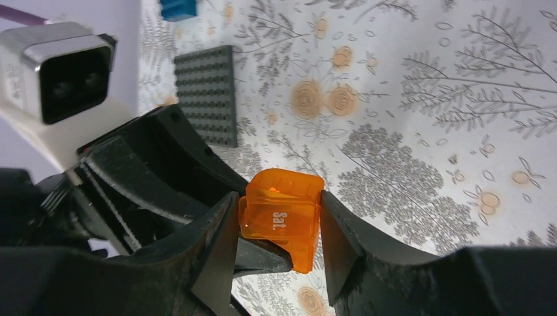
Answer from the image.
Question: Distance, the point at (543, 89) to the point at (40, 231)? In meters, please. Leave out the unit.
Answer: 0.345

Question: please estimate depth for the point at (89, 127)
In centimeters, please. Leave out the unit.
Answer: 16.4

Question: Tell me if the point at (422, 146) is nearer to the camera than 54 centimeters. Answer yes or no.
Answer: Yes

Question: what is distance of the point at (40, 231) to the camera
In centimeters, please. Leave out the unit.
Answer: 19.6

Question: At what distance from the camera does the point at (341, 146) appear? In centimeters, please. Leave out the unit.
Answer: 27.6

